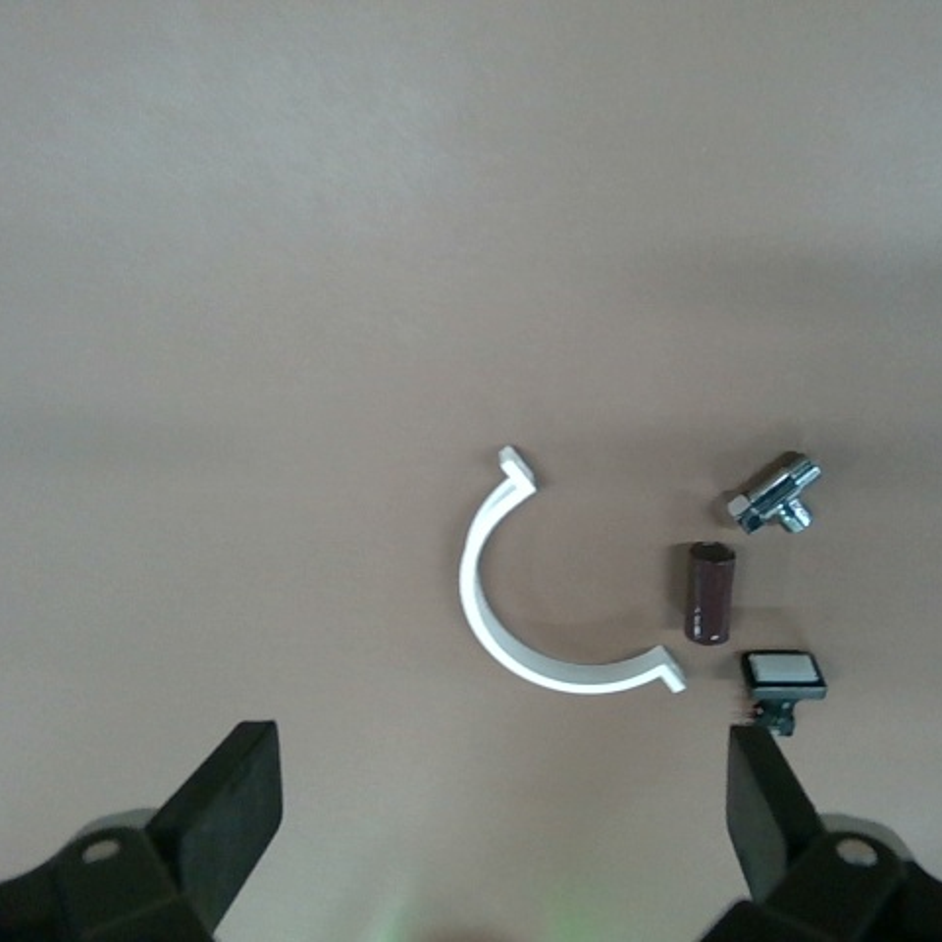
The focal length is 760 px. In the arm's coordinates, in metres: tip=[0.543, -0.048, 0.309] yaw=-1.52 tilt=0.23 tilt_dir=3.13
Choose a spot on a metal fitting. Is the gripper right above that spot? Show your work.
Metal fitting: at (770, 501)
Where the gripper would land: (541, 418)
Error right in the picture ≈ 0.139 m
Error up in the picture ≈ -0.049 m
Picture right, in the arm's axes = (cos(yaw), sin(yaw)) = (cos(-1.52), sin(-1.52)) = (0.051, -0.999)
Picture up, in the arm's axes = (-sin(yaw), cos(yaw)) = (0.999, 0.051)
Move = error right × picture right + error up × picture up = 0.139 × (0.051, -0.999) + (-0.049) × (0.999, 0.051) = (-0.042, -0.141) m
Goal = tip + move = (0.543, -0.048) + (-0.042, -0.141) = (0.501, -0.189) m
Length of the move = √((-0.042)² + (-0.141)²) = 0.147 m
Lined up (within 0.02 m)? 0.147 ≥ 0.02, so no
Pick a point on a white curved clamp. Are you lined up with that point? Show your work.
White curved clamp: at (574, 678)
Where the gripper would land: (541, 418)
Error right in the picture ≈ 0.019 m
Error up in the picture ≈ -0.177 m
Picture right, in the arm's axes = (cos(yaw), sin(yaw)) = (cos(-1.52), sin(-1.52)) = (0.051, -0.999)
Picture up, in the arm's axes = (-sin(yaw), cos(yaw)) = (0.999, 0.051)
Move = error right × picture right + error up × picture up = 0.019 × (0.051, -0.999) + (-0.177) × (0.999, 0.051) = (-0.176, -0.028) m
Goal = tip + move = (0.543, -0.048) + (-0.176, -0.028) = (0.367, -0.076) m
Length of the move = √((-0.176)² + (-0.028)²) = 0.178 m
Lined up (within 0.02 m)? 0.178 ≥ 0.02, so no
